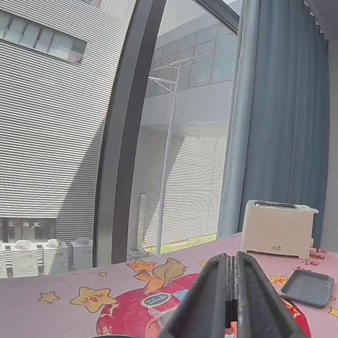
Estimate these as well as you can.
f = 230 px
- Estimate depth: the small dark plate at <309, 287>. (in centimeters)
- The small dark plate at <309, 287> sits about 42.9 cm away.
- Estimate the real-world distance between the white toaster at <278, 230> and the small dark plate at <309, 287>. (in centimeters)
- 22.7 cm or so.
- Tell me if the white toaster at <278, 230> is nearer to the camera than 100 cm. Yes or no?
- Yes.
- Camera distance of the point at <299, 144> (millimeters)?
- Somewhere near 1614 mm.
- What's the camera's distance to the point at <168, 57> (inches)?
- It's 40.4 in away.
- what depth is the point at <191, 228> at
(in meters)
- That's 1.259 m.
